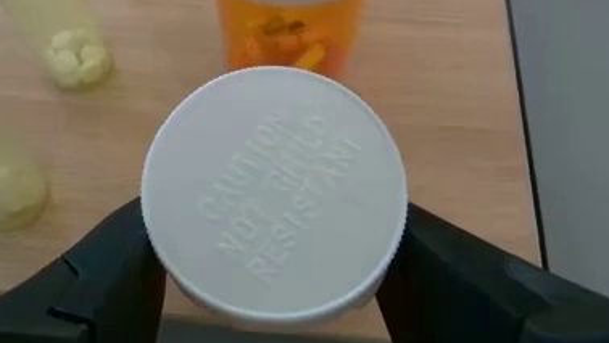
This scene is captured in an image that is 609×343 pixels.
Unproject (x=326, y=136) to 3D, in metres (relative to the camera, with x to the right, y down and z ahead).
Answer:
(0.003, -0.006, 0.092)

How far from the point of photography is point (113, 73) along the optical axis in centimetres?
17.8

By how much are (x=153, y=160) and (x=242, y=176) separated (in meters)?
0.016

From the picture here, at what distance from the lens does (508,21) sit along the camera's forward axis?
7.68 inches

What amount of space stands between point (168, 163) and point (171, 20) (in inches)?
4.62

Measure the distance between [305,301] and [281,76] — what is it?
0.039 metres

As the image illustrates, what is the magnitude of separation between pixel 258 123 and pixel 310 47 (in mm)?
47

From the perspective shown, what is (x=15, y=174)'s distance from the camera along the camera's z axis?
135 millimetres

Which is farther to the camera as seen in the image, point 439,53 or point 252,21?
point 439,53

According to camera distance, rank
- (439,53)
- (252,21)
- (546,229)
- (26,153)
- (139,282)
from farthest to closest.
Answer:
(546,229) → (439,53) → (26,153) → (252,21) → (139,282)

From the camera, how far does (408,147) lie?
0.566 ft

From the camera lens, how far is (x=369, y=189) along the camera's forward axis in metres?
0.090

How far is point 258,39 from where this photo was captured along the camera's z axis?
0.417 feet

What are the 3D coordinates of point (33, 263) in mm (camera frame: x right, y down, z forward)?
(-82, 28, 151)

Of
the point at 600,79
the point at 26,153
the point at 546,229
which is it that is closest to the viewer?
the point at 26,153

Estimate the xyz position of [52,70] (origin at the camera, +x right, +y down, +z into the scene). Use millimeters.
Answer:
(-82, -33, 159)

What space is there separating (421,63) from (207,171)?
0.118 metres

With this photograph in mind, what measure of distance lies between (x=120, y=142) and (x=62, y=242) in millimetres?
37

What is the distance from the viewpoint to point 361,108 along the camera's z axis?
3.70 inches

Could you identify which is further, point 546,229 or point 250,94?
point 546,229

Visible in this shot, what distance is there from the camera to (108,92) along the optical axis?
175mm

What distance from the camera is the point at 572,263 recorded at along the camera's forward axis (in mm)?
205

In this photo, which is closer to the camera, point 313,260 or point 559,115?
point 313,260
